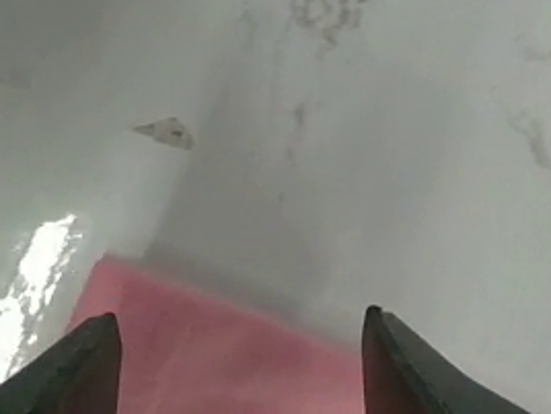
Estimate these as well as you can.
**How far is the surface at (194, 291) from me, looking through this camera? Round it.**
17 centimetres

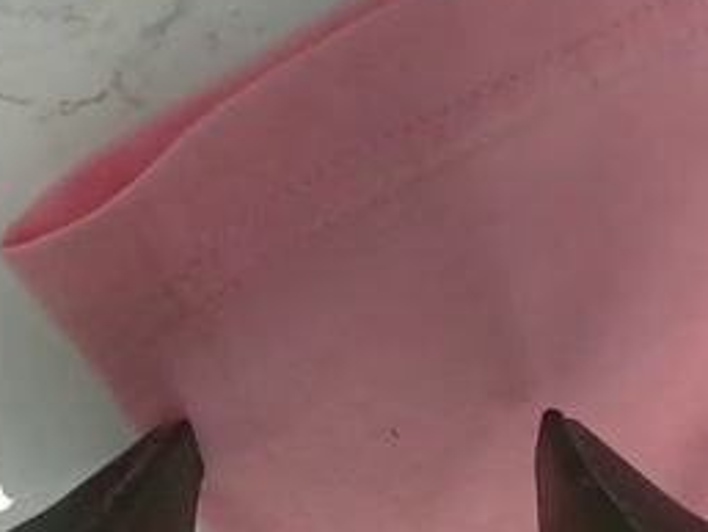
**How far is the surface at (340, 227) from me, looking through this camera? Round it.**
15 centimetres

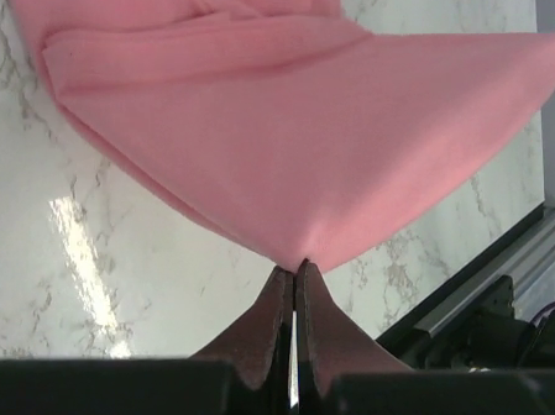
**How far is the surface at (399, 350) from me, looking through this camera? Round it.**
46 centimetres

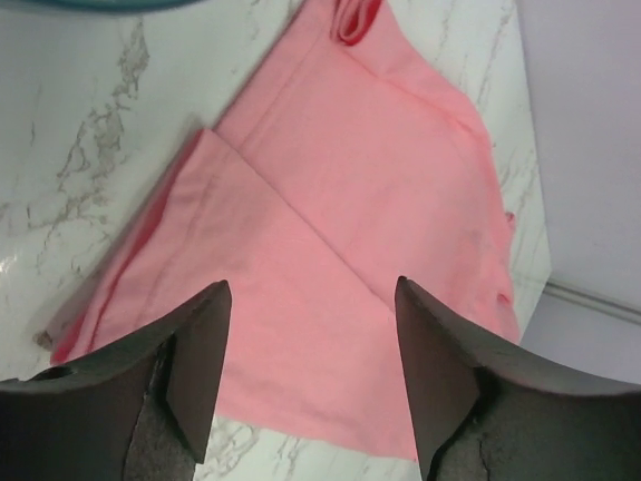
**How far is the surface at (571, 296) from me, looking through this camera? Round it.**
89 centimetres

